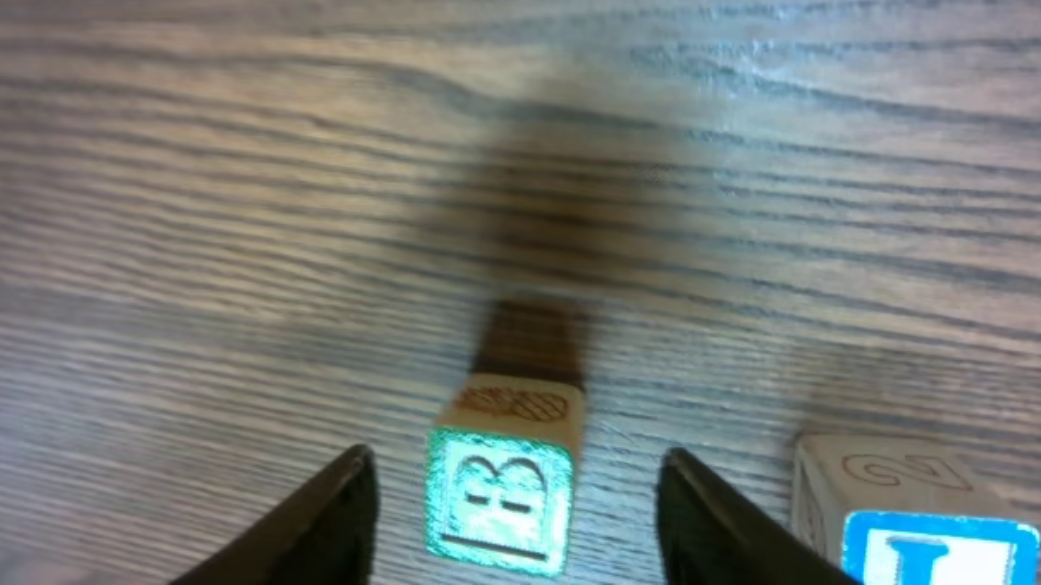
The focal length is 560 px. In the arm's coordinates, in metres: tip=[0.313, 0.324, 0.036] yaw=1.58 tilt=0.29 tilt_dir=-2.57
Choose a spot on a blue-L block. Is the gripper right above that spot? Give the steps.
Blue-L block: at (907, 549)
Going straight down, the gripper lands at: (523, 447)
Offset right in the picture ≈ 0.067 m
Offset up in the picture ≈ -0.013 m
Picture right, in the arm's axes = (cos(yaw), sin(yaw)) = (cos(1.58), sin(1.58)) = (-0.009, 1.000)
Picture up, in the arm's axes = (-sin(yaw), cos(yaw)) = (-1.000, -0.009)
Move = offset right · picture right + offset up · picture up = 0.067 · (-0.009, 1.000) + (-0.013) · (-1.000, -0.009) = (0.012, 0.067) m
Target = tip + move = (0.313, 0.324) + (0.012, 0.067) = (0.325, 0.391) m
Distance to move = √(0.012² + 0.067²) = 0.068 m
Lined up (within 0.02 m)? 0.068 ≥ 0.02, so no
